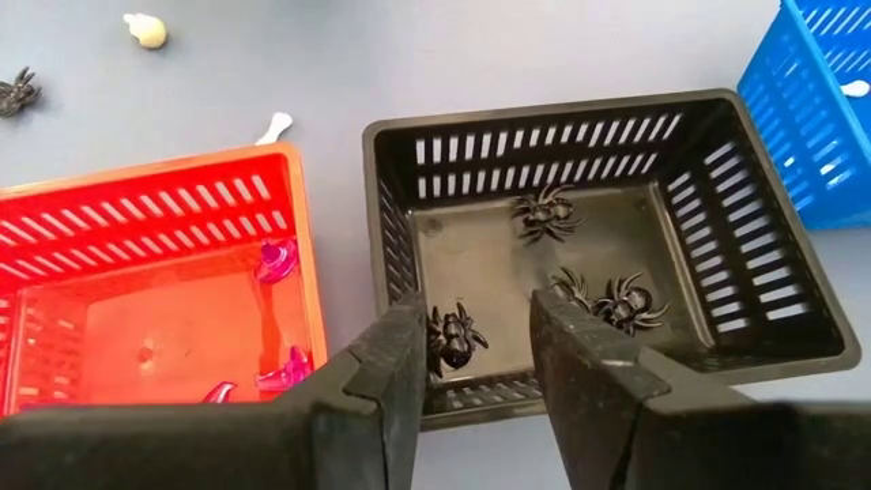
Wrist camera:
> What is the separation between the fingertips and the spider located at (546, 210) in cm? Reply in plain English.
About 12.0 centimeters straight-line.
